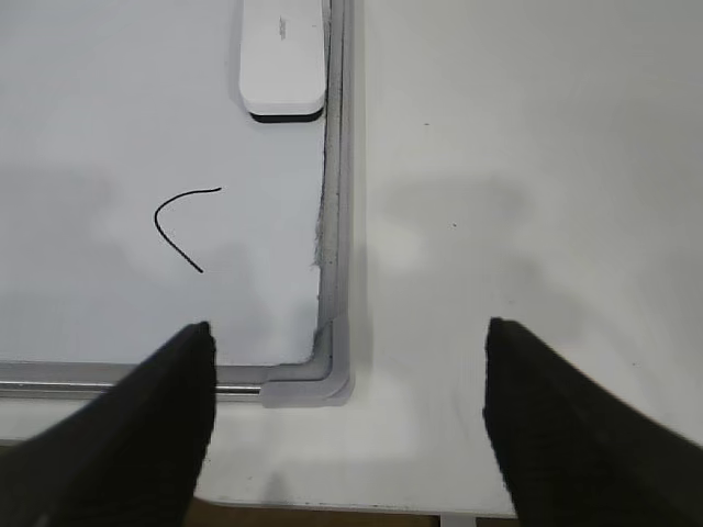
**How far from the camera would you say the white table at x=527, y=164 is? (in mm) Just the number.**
398

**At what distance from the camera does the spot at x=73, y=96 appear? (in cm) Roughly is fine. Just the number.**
40

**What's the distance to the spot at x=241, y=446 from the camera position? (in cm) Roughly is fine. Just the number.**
29

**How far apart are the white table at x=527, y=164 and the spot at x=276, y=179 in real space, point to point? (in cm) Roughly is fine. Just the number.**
18

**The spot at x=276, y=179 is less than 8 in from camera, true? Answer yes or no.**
no

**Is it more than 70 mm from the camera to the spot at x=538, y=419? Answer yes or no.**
yes

